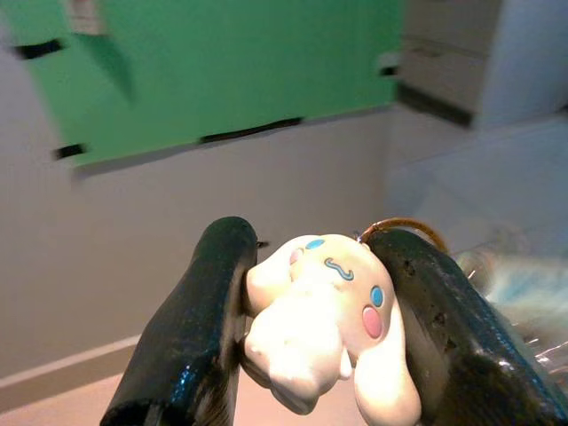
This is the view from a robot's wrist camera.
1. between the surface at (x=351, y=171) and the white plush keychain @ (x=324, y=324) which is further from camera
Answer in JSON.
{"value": "surface at (x=351, y=171)"}
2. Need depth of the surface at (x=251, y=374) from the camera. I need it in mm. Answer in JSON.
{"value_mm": 70}
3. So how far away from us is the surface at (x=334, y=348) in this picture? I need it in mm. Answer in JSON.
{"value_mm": 67}
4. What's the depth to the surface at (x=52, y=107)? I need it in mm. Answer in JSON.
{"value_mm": 518}
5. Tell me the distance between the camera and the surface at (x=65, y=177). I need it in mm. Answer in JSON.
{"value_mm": 582}
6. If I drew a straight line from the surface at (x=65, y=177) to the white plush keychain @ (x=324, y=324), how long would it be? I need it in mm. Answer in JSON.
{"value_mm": 632}
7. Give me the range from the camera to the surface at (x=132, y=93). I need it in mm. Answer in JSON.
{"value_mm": 541}
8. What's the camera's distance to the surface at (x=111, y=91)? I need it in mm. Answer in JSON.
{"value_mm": 531}
